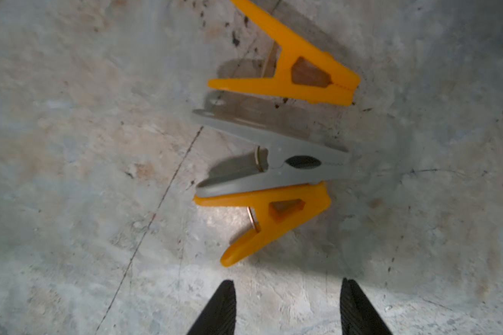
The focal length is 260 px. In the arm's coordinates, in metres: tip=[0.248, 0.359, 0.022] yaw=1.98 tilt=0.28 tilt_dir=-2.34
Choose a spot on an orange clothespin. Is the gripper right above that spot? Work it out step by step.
Orange clothespin: at (321, 89)
Where the gripper would land: (285, 269)
Offset right in the image ≈ 0.012 m
Offset up in the image ≈ 0.070 m
Image right, in the arm's axes = (cos(yaw), sin(yaw)) = (cos(1.98), sin(1.98)) = (-0.398, 0.917)
Image up, in the arm's axes = (-sin(yaw), cos(yaw)) = (-0.917, -0.398)
Move = offset right · image right + offset up · image up = 0.012 · (-0.398, 0.917) + 0.070 · (-0.917, -0.398) = (-0.069, -0.017) m
Target = tip + move = (0.248, 0.359) + (-0.069, -0.017) = (0.179, 0.342) m
Distance to move = √((-0.069)² + (-0.017)²) = 0.071 m
Lined up (within 0.02 m)? 0.071 ≥ 0.02, so no
